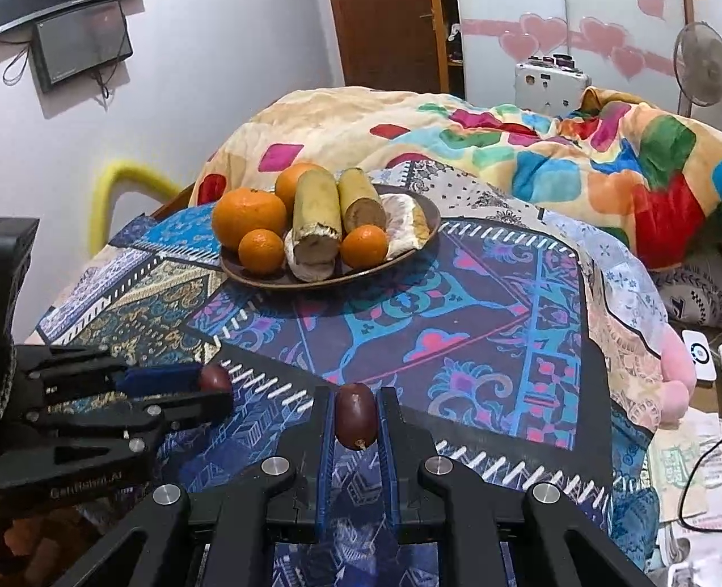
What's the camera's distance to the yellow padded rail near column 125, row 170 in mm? Looks like 1132 millimetres.
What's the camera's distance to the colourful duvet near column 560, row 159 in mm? Looks like 523 millimetres.
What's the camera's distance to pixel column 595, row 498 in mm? Looks like 116 millimetres.
